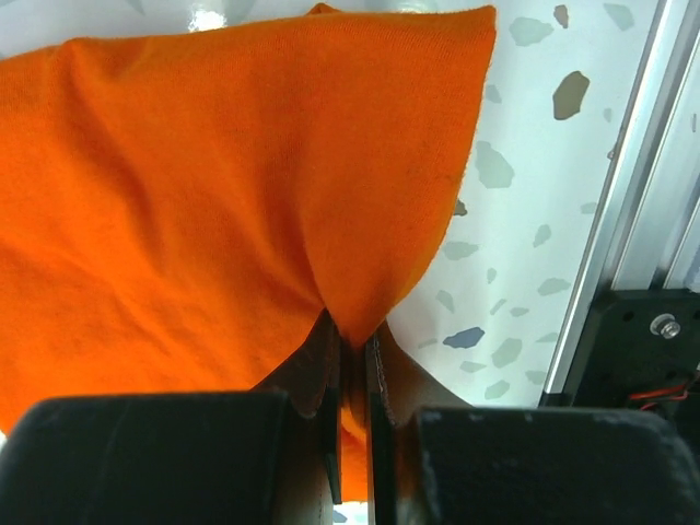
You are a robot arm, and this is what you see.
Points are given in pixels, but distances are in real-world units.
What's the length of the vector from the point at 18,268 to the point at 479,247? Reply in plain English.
Around 18.8 centimetres.
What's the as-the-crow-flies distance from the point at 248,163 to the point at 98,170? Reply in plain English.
About 4.5 centimetres, straight-line.
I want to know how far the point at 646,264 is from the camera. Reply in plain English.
Looks like 21.7 centimetres.
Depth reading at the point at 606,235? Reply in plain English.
That's 20.7 centimetres.
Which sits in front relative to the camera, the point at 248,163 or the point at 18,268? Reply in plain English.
The nearer one is the point at 248,163.
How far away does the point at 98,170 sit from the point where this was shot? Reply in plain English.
It's roughly 12.6 centimetres from the lens.
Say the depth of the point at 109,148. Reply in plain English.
Somewhere near 12.6 centimetres.
